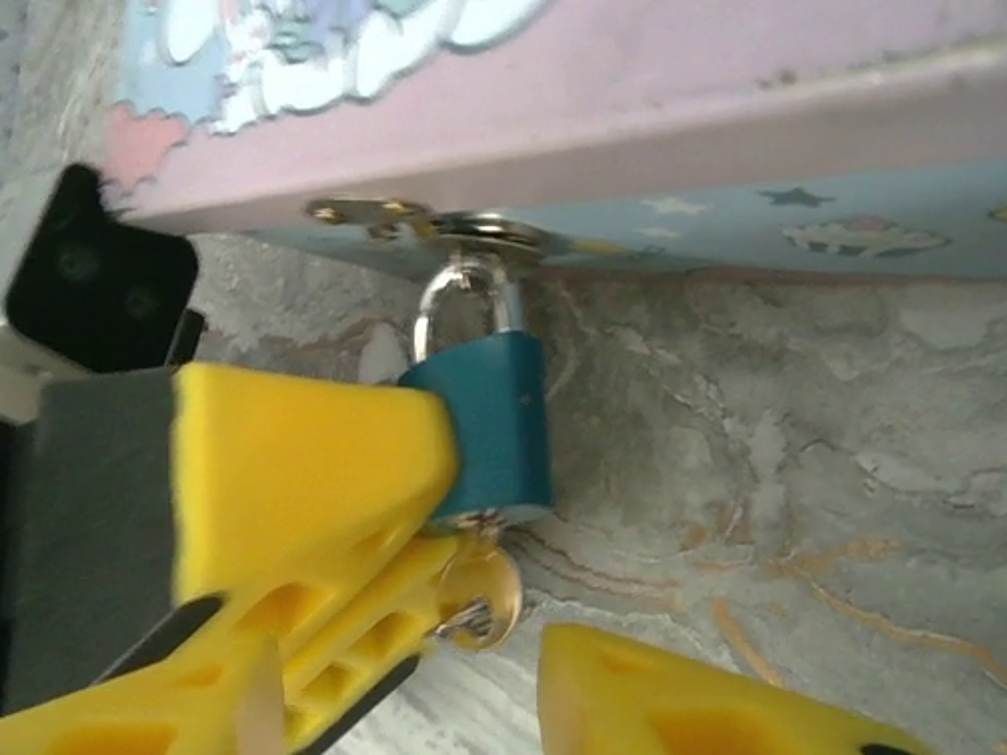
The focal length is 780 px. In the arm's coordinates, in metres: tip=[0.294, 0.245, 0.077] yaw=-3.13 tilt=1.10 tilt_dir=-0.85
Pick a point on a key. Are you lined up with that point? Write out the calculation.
Key: at (485, 597)
Going straight down, the gripper lands at: (696, 646)
Error right in the image: about -0.021 m
Error up in the image: about 0.009 m
Image right, in the arm's axes = (cos(yaw), sin(yaw)) = (cos(-3.13), sin(-3.13)) = (-1.000, -0.012)
Image up, in the arm's axes = (-sin(yaw), cos(yaw)) = (0.012, -1.000)
Move = error right * image right + error up * image up = -0.021 * (-1.000, -0.012) + 0.009 * (0.012, -1.000) = (0.021, -0.009) m
New position = tip + move = (0.294, 0.245) + (0.021, -0.009) = (0.315, 0.236) m
Distance to move = sqrt(0.021^2 + (-0.009)^2) = 0.023 m
Lined up (within 0.02 m)? 0.023 >= 0.02, so no
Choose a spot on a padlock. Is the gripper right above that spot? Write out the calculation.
Padlock: at (487, 415)
Going straight down, the gripper lands at: (696, 646)
Error right in the image: about 0.004 m
Error up in the image: about 0.032 m
Image right, in the arm's axes = (cos(yaw), sin(yaw)) = (cos(-3.13), sin(-3.13)) = (-1.000, -0.012)
Image up, in the arm's axes = (-sin(yaw), cos(yaw)) = (0.012, -1.000)
Move = error right * image right + error up * image up = 0.004 * (-1.000, -0.012) + 0.032 * (0.012, -1.000) = (-0.004, -0.032) m
New position = tip + move = (0.294, 0.245) + (-0.004, -0.032) = (0.290, 0.213) m
Distance to move = sqrt((-0.004)^2 + (-0.032)^2) = 0.032 m
Lined up (within 0.02 m)? 0.032 >= 0.02, so no
